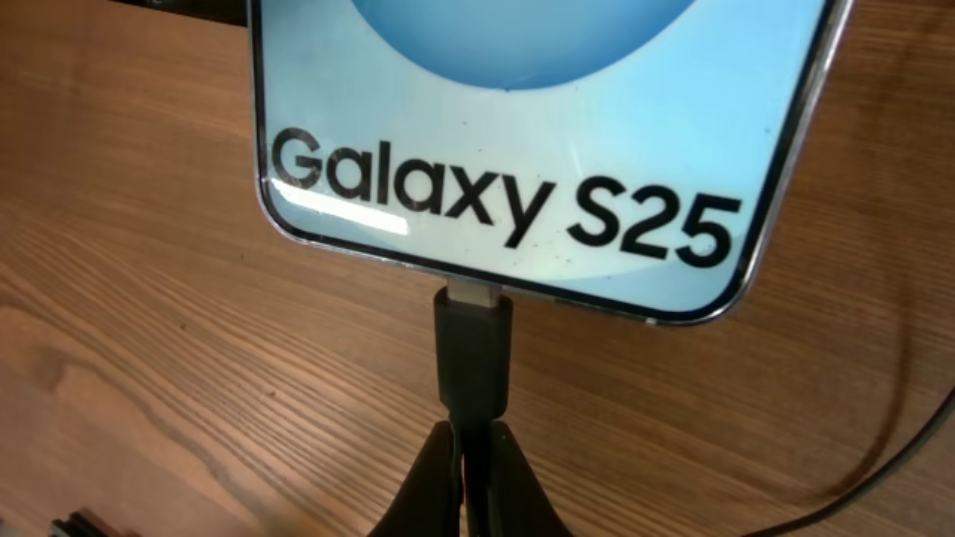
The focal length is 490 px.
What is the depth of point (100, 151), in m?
0.43
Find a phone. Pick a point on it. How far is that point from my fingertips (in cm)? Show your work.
Where the fingertips would meet: at (471, 444), depth ≈ 9.5 cm
Phone: at (539, 146), depth ≈ 6.0 cm
Forward = object depth - fingertip depth = 6.0 - 9.5 = -3.5 cm
Right of the fingertips ≈ 0.9 cm
Down from the fingertips ≈ -5.0 cm
Straight-line distance = √(forward² + right² + down²) = √((-3.5)² + 0.9² + (-5.0)²) = 6.2 cm
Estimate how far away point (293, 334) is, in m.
0.35
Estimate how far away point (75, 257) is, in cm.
43.4
